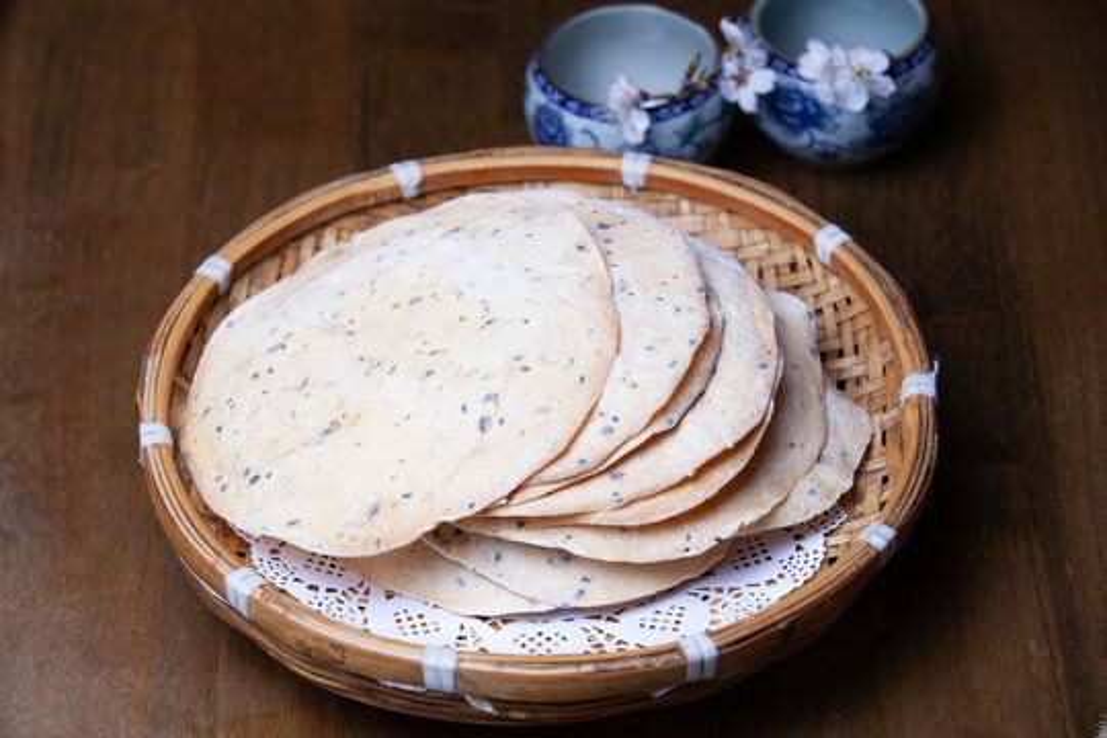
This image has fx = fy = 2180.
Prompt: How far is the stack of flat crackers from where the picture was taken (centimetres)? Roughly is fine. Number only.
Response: 66

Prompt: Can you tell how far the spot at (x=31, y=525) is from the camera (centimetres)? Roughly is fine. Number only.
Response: 78

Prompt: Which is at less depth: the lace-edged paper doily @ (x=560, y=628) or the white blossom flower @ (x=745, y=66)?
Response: lace-edged paper doily

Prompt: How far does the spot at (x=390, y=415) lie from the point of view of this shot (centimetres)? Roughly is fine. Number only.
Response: 68

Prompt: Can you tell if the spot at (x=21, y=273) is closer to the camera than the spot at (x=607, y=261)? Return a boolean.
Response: false

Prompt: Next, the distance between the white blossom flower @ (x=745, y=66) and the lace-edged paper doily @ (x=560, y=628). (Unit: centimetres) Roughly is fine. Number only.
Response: 27

